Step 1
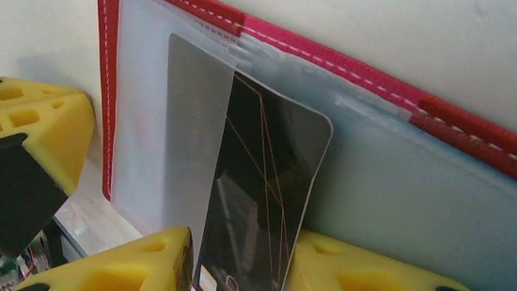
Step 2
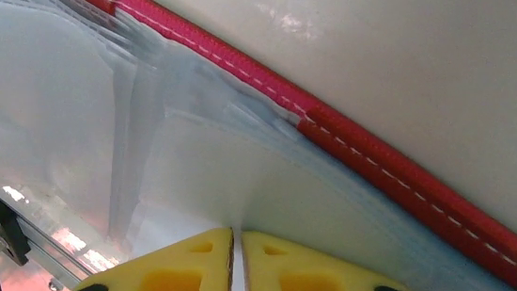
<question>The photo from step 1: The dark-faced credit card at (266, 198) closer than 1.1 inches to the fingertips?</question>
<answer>Yep.</answer>
